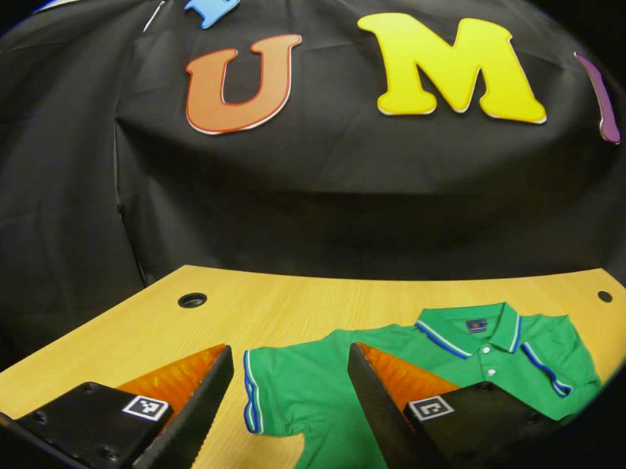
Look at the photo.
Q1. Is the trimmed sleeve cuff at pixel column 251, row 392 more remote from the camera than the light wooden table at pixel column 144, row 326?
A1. No.

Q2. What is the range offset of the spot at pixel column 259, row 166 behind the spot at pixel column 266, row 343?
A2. Approx. 17.1 centimeters.

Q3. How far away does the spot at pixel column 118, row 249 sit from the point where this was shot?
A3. Approx. 54.2 centimeters.

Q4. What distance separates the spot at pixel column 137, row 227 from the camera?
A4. Approx. 56.3 centimeters.

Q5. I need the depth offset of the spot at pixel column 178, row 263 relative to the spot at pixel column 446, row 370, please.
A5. Approx. 41.2 centimeters.

